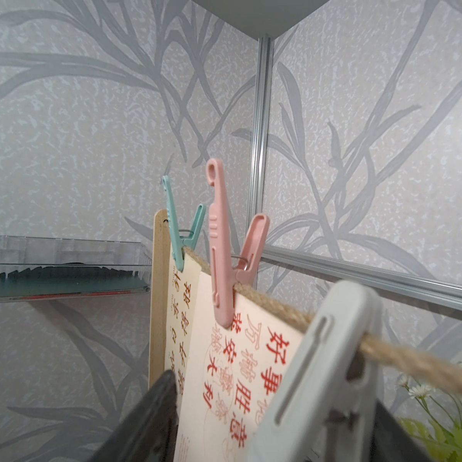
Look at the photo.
How far must I translate sideways so my jaws align with the white clothespin at (328,389) in cm? Digits only. Count left as positive. -> -1.6
